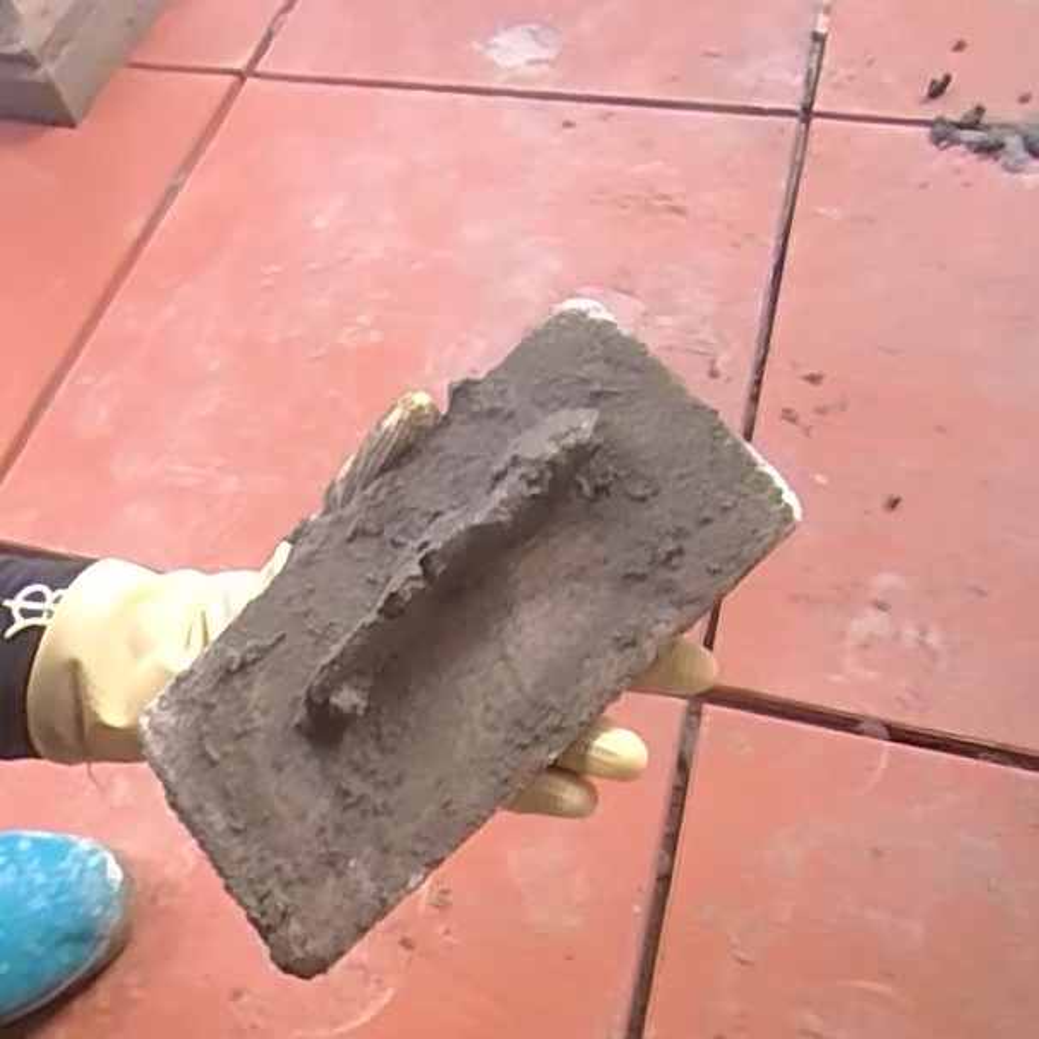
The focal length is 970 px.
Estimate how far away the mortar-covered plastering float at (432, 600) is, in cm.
28.9
